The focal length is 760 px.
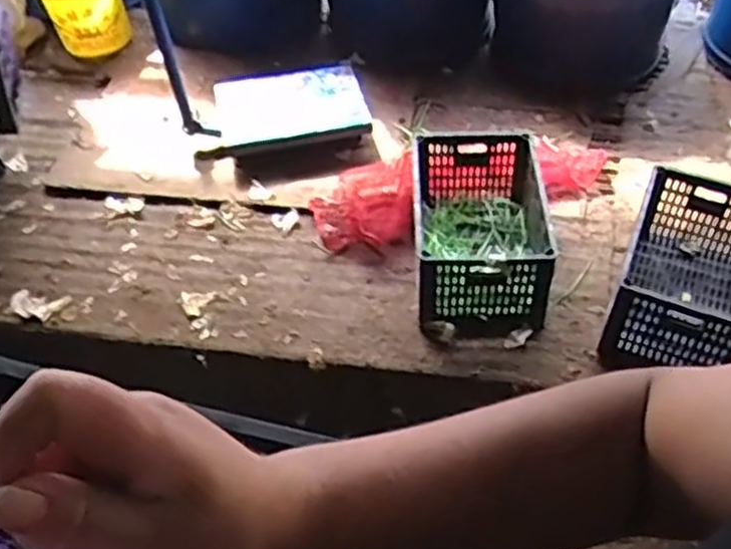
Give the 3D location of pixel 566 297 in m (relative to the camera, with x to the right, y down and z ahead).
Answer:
(0.457, 0.053, 1.677)

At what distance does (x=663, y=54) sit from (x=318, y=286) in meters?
1.25

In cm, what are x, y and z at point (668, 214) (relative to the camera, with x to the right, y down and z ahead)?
(69.0, -13.7, 166.7)

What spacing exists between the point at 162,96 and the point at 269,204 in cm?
51.9

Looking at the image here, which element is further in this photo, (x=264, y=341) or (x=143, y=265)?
(x=143, y=265)

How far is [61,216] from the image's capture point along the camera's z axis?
6.616 feet

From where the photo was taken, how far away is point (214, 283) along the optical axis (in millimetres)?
1829

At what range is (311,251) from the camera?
1877 millimetres

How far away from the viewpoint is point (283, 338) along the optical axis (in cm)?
169.0

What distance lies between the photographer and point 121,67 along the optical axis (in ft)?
8.08

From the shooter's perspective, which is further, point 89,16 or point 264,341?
point 89,16

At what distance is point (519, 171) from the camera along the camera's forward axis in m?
1.80

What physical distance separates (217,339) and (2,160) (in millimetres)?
933

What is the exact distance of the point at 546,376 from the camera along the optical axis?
1558 mm

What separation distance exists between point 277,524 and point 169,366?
147.1 centimetres

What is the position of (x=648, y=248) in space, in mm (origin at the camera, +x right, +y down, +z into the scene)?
(664, -61, 1718)

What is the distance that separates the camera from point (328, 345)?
167.1 cm

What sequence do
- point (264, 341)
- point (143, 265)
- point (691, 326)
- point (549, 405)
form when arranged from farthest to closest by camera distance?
point (143, 265), point (264, 341), point (691, 326), point (549, 405)

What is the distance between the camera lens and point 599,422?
374 mm

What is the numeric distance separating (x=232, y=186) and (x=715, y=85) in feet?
4.46

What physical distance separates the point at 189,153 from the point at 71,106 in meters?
0.48

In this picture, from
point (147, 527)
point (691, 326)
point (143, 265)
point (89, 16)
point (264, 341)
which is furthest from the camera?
point (89, 16)

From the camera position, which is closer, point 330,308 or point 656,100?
point 330,308
